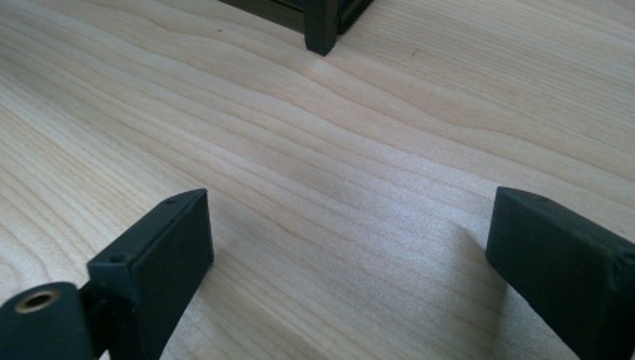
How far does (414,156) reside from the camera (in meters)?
0.12

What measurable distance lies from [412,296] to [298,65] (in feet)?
0.33

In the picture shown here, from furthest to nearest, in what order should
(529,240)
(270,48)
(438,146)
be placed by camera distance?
(270,48)
(438,146)
(529,240)

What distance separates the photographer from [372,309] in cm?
9.2

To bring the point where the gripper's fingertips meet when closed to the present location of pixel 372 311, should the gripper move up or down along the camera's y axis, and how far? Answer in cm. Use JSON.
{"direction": "down", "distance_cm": 2.8}

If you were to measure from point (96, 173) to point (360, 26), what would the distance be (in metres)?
0.12

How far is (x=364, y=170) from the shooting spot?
113 millimetres

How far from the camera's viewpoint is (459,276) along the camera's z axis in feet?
0.31

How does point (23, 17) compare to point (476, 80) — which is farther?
point (23, 17)

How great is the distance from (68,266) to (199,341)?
0.159 feet

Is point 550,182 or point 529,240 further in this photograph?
point 550,182

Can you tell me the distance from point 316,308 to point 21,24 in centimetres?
18.9

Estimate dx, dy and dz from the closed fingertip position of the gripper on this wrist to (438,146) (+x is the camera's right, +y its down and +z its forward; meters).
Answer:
(0.035, -0.021, 0.005)

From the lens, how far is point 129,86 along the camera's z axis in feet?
0.44

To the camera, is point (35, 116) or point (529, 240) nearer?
point (529, 240)

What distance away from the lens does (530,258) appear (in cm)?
7.3

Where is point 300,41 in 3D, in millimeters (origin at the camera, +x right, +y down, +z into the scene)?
(-7, -63, 146)

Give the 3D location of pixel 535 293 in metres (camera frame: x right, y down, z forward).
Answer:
(0.049, 0.025, 0.072)

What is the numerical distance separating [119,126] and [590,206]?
0.555 ft

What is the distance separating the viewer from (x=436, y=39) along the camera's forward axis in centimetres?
14.5

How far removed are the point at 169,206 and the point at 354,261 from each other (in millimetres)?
54

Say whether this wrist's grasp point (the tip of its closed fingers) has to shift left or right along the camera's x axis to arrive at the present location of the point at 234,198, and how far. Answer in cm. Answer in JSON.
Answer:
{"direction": "left", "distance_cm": 3.6}

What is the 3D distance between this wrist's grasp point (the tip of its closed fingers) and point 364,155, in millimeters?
20

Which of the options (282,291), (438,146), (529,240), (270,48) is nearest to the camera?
(529,240)

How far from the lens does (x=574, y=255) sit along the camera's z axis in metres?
0.06

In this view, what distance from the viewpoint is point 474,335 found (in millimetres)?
88

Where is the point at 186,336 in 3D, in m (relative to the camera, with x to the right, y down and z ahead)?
(-0.036, 0.043, 0.089)
